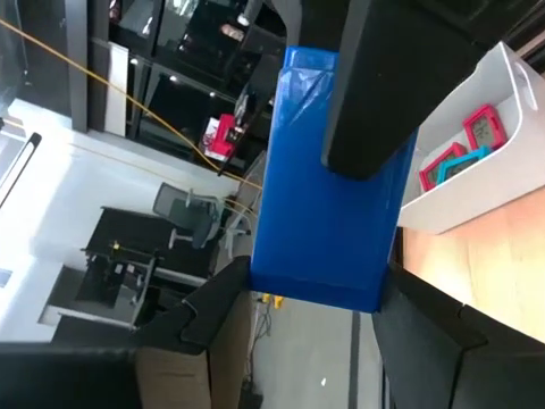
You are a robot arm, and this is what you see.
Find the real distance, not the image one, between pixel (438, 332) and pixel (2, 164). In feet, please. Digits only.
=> 15.2
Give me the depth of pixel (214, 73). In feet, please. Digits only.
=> 12.8
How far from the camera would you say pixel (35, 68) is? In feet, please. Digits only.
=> 12.5
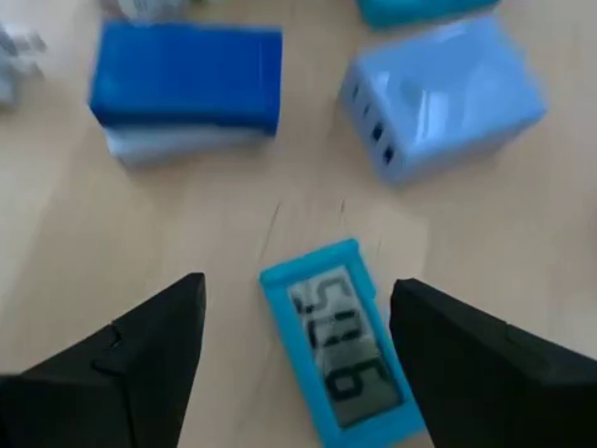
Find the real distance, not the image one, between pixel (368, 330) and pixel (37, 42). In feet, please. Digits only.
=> 0.6
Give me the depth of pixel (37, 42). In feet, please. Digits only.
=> 0.5
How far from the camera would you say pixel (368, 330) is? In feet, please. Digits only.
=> 0.4
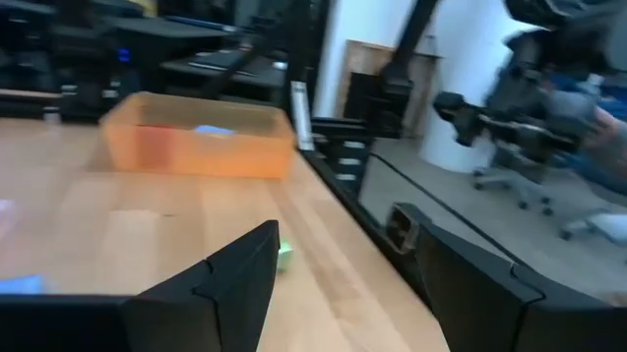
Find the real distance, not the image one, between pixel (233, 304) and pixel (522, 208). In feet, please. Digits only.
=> 10.6
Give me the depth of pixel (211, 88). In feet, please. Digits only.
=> 2.0
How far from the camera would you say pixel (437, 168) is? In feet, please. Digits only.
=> 10.9
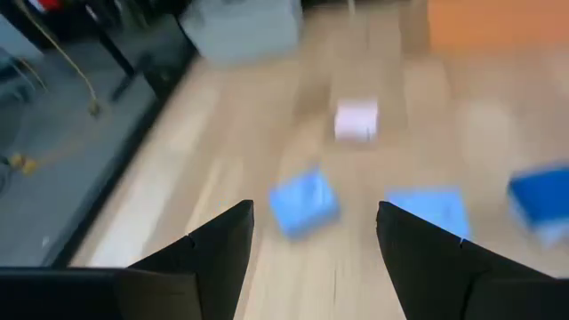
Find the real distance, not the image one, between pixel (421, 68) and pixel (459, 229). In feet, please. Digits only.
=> 0.8
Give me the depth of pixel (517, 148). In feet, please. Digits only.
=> 0.8
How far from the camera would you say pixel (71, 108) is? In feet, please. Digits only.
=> 8.7
